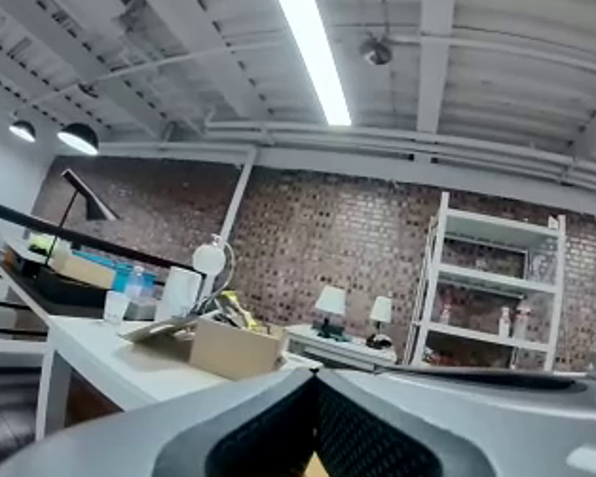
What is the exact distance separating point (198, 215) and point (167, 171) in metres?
1.000

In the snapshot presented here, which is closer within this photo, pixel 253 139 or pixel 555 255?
pixel 555 255

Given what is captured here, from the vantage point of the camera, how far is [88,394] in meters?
1.491

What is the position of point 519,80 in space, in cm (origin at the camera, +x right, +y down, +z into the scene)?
(174.9, -124.6, 172.7)

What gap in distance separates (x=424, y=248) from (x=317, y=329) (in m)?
1.296

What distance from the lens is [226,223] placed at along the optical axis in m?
3.157

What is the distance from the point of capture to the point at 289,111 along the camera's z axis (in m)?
3.163

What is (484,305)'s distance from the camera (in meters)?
2.235

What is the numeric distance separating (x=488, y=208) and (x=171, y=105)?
3.964m

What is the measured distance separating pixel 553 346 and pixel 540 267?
57.7cm

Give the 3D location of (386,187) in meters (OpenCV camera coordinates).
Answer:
(0.910, -0.529, 2.838)

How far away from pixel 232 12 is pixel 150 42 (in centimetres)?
105.2

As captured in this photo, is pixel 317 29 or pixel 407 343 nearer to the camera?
pixel 317 29

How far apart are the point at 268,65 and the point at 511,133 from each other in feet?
8.190

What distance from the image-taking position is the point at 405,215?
270.1cm

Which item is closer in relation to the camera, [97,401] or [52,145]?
[97,401]

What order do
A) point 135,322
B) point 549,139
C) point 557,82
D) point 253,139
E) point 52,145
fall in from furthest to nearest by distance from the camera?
point 52,145 → point 253,139 → point 549,139 → point 557,82 → point 135,322

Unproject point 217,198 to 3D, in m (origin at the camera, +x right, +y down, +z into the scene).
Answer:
(-1.007, -0.494, 3.477)

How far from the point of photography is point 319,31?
4.430 ft

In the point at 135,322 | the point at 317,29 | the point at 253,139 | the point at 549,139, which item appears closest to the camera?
the point at 135,322

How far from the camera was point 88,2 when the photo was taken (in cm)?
155.7

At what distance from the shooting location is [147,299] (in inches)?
44.51

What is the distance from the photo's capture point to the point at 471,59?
174.3 cm
